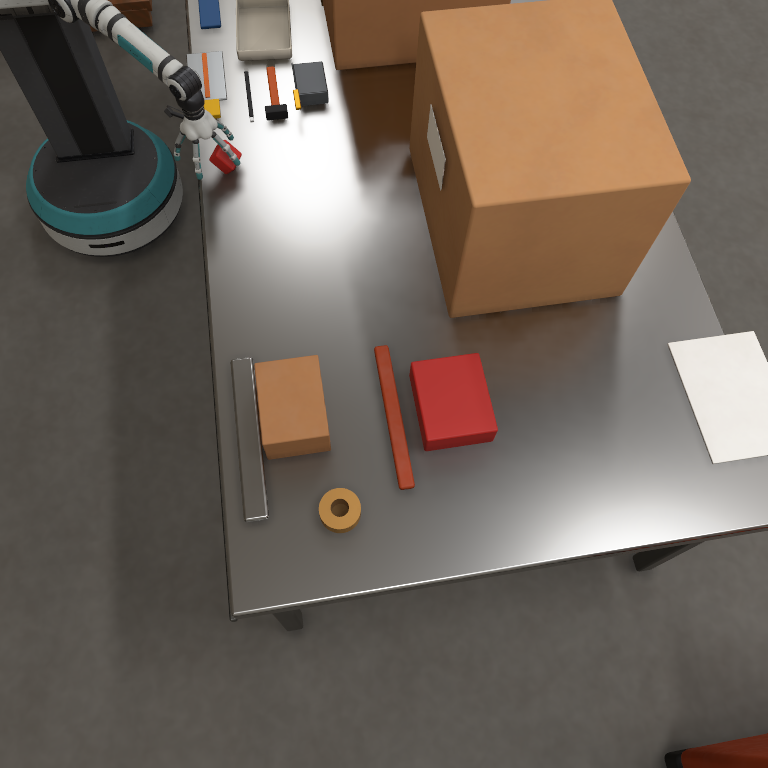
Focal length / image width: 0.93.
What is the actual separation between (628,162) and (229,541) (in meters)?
1.26

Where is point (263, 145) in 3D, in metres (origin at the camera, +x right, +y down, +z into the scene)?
(-0.373, -0.739, 2.218)

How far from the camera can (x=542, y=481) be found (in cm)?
178.0

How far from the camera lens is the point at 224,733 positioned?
2284mm

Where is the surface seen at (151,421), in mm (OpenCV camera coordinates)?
(-886, 143, 2729)

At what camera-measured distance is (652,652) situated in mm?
2422

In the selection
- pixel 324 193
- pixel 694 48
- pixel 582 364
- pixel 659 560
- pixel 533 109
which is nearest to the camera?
pixel 533 109

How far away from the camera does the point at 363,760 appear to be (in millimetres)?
2262

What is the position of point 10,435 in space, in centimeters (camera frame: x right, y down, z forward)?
(-140.4, 19.4, 269.0)

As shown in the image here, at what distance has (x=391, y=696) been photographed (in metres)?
2.34

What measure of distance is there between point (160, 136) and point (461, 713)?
108.70 inches

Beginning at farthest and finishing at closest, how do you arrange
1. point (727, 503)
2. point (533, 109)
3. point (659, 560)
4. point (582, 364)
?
point (659, 560)
point (582, 364)
point (727, 503)
point (533, 109)

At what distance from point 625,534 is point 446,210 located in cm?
91.1

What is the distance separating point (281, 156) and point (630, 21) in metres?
2.53

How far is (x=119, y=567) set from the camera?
2495 millimetres

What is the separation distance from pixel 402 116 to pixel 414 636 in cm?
171.5

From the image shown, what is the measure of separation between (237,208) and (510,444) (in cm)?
105.2

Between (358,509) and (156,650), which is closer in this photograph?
(358,509)

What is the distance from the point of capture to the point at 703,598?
2502mm

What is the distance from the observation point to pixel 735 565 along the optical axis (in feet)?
8.38

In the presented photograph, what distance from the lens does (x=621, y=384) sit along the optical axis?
190.0 centimetres

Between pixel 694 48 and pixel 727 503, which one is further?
pixel 694 48
